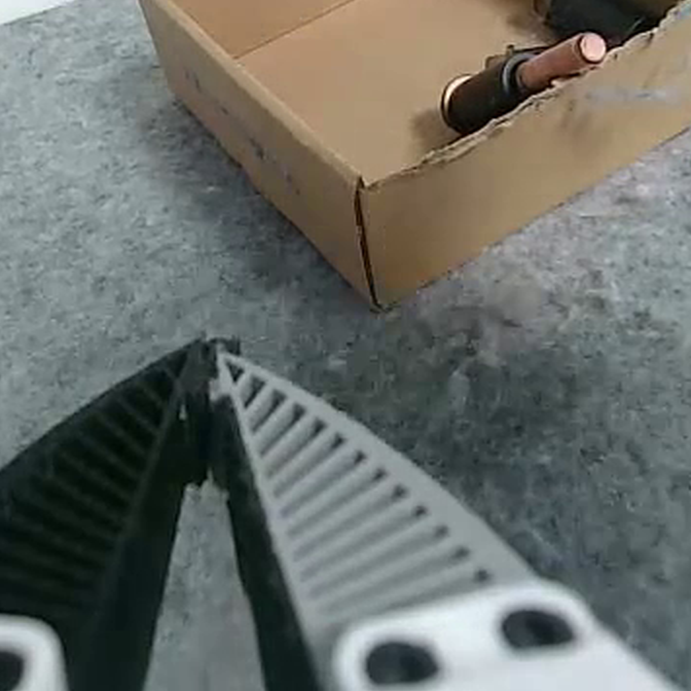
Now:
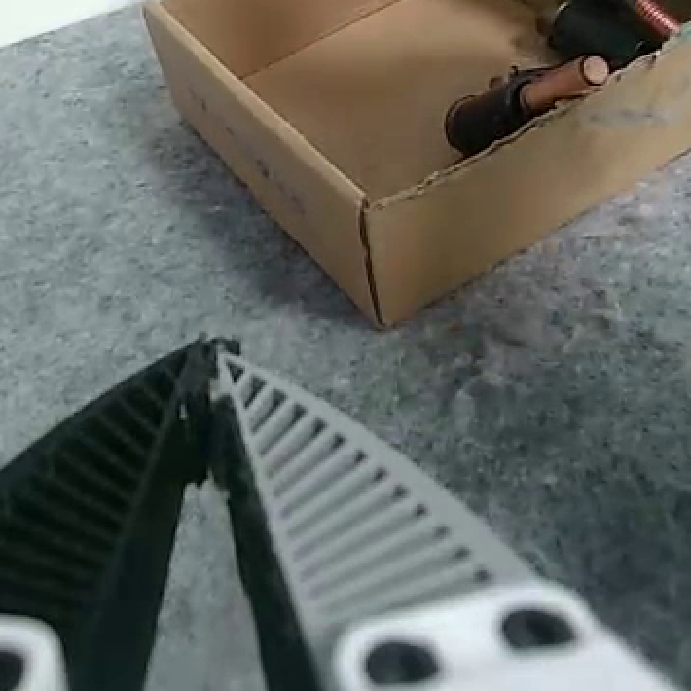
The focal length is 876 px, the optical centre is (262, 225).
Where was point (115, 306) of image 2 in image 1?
[109, 287]
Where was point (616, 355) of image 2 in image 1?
[611, 335]
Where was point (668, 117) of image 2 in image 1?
[666, 96]
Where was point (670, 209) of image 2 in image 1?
[667, 189]
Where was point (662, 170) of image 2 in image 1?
[659, 149]
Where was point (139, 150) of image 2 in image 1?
[132, 131]
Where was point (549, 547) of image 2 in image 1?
[544, 527]
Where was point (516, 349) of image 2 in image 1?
[512, 329]
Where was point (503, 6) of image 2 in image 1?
out of view
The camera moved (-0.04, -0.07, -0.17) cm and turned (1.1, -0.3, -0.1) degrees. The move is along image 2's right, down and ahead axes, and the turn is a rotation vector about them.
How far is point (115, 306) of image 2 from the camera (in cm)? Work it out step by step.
In image 1: (109, 287)
Lens distortion: small
Without the rotation = (109, 287) rotated by (-1.1, 0.3, 0.1) degrees = (113, 304)
Parallax in x = 113 − 115 = -2 px, too small to triangulate
Depth ≈ 28.9 cm
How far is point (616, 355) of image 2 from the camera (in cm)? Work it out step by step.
In image 1: (611, 335)
Lens distortion: small
Without the rotation = (611, 335) rotated by (-1.1, 0.3, 0.1) degrees = (617, 353)
Parallax in y = 353 − 355 = -2 px, too small to triangulate
Depth ≈ 23.2 cm
